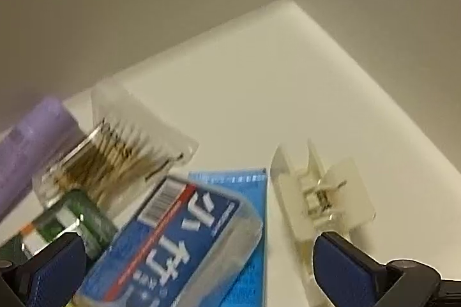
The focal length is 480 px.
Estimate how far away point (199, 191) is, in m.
0.232
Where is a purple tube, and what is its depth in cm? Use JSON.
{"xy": [4, 175], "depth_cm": 27.8}
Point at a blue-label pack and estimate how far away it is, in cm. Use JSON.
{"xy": [176, 271], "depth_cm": 20.4}
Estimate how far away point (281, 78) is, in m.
0.322
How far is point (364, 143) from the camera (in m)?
0.286
